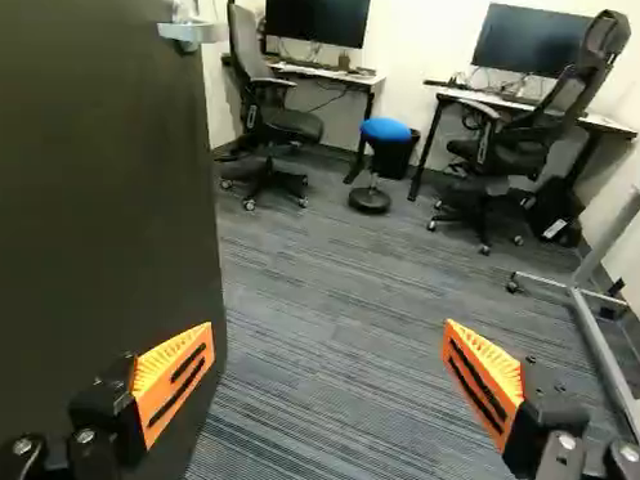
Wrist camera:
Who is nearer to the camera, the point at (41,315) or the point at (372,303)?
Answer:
the point at (41,315)
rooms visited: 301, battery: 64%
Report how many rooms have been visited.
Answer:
301 rooms.
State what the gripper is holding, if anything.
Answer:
The gripper is open and isn't holding anything.
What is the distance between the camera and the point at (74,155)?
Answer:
~1.1 ft
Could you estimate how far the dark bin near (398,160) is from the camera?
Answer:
~8.8 ft
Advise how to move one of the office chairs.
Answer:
Roll it gently on its casters.
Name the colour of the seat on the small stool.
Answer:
The stool's seat is blue.
